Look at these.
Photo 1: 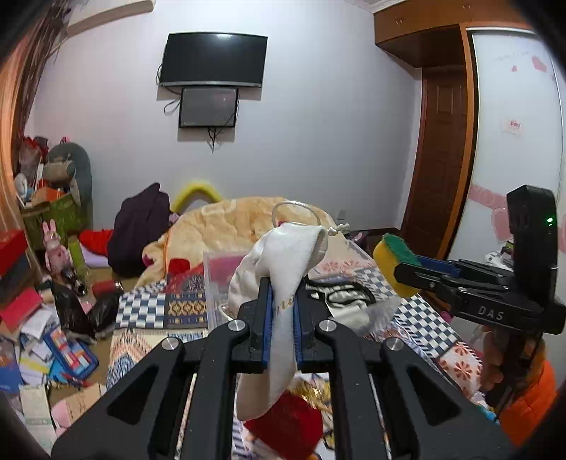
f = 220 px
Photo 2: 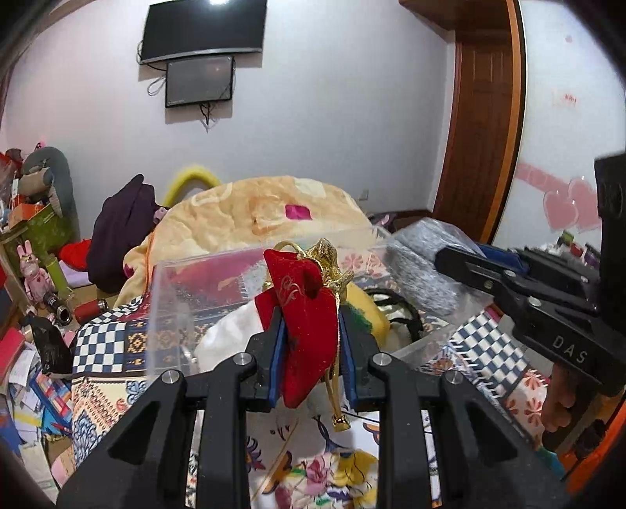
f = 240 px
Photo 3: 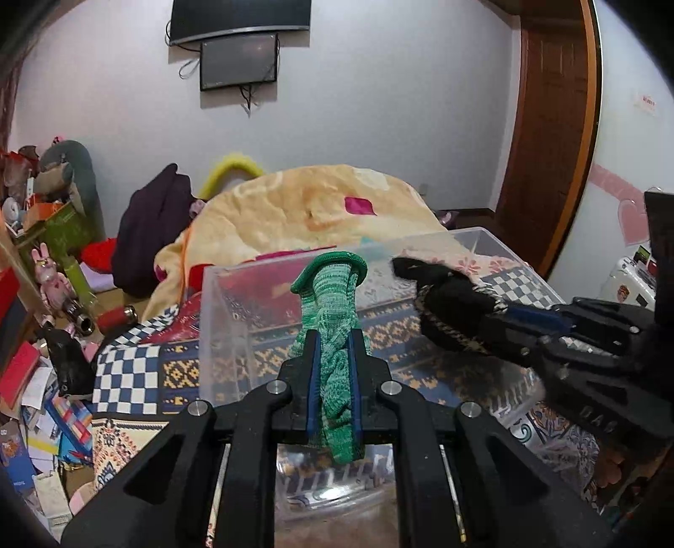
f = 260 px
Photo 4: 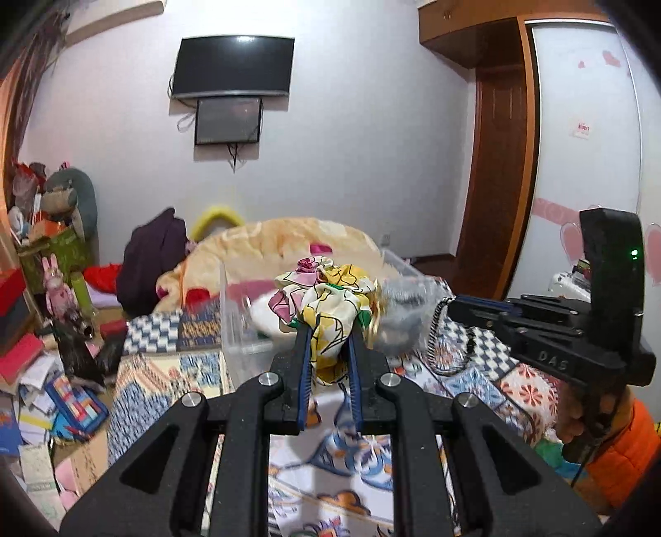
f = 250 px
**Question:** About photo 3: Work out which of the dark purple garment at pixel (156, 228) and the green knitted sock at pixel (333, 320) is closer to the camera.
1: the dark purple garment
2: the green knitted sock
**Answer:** 2

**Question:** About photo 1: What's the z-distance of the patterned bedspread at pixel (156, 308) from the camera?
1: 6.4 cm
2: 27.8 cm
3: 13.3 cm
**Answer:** 2

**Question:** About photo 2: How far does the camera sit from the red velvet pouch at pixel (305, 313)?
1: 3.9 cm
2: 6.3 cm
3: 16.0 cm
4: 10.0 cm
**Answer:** 4

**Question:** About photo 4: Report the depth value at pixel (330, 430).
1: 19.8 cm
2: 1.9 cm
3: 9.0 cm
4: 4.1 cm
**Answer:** 1

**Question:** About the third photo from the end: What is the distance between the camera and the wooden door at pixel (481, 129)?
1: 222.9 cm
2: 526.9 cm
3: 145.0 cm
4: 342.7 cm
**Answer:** 3

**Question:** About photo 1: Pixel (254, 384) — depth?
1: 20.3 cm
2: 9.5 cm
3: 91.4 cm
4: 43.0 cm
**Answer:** 2

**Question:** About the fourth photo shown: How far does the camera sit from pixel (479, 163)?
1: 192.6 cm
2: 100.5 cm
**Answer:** 1

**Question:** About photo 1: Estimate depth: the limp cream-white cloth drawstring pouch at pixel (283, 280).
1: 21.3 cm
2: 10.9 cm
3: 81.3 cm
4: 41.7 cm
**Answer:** 2

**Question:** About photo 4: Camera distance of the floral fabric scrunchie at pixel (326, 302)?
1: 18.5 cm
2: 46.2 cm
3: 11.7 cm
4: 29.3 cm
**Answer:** 3

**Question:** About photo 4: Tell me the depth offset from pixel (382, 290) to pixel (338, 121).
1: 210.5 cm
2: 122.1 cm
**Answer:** 2

